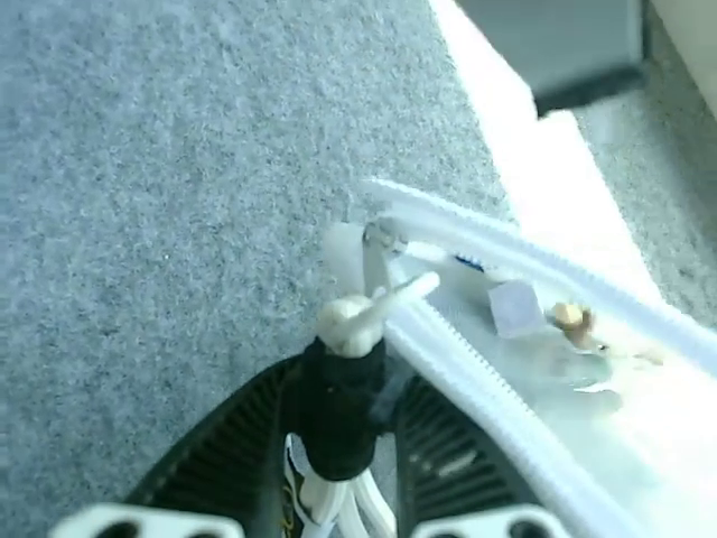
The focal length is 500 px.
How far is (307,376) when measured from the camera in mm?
106

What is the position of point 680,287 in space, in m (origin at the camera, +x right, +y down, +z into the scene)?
(0.200, 0.011, 0.327)

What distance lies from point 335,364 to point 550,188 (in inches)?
9.94

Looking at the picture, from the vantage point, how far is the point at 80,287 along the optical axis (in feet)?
0.62

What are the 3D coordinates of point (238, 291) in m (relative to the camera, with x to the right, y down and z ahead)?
(-0.056, 0.009, 0.211)

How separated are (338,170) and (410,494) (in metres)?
0.20

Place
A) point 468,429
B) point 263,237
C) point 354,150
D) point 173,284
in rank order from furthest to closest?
point 354,150 → point 263,237 → point 173,284 → point 468,429

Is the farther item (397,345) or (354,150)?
(354,150)

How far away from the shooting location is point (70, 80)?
0.21 metres

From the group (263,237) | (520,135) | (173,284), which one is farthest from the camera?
(520,135)

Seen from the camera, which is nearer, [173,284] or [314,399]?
[314,399]

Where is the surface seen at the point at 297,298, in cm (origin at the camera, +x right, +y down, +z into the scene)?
(-3.2, 1.3, 22.1)

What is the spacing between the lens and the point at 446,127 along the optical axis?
0.965 ft

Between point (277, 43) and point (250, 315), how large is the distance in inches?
5.89

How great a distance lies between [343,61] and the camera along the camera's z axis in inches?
11.04

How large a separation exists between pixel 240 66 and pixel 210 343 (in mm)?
141

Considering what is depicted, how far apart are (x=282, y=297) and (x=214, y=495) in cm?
14.0

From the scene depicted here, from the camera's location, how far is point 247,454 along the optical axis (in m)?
0.09

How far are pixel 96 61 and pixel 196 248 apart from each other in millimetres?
97

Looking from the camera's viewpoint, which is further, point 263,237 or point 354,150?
point 354,150

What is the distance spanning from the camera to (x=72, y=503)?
164mm

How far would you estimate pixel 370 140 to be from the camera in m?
0.27

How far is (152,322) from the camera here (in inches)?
7.64
